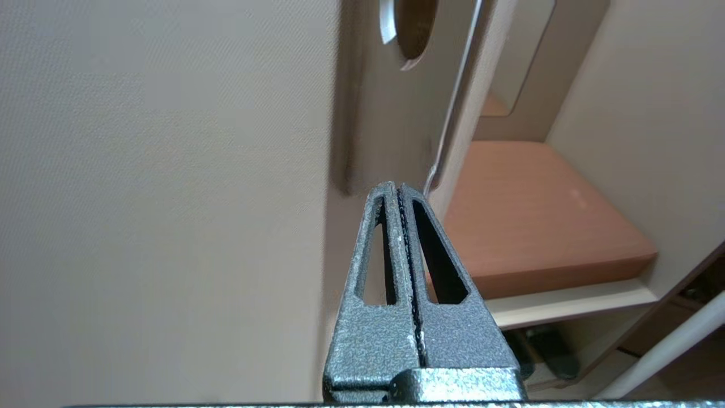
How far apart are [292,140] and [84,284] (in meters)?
0.177

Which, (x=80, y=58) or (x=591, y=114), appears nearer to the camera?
(x=80, y=58)

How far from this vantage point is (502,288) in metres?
0.680

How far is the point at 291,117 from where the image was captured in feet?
0.725

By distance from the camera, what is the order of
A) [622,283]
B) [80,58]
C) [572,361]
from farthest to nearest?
[572,361] → [622,283] → [80,58]

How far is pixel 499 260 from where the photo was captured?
2.187ft

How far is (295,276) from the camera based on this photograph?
1.027 ft

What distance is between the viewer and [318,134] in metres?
0.233

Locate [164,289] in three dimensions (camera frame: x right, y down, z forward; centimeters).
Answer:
(-15.0, 6.0, 27.6)

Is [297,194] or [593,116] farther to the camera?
[593,116]

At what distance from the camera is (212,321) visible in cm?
31.6

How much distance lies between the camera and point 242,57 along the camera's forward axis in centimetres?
19.2

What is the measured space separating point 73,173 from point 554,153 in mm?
1062

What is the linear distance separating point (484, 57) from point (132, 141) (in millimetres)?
207

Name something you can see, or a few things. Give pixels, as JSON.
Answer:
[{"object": "sign", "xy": [408, 113]}]

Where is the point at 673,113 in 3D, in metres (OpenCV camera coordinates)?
(0.610, -0.189, 0.722)

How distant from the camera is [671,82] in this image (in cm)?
72.0

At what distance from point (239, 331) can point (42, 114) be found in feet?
0.748
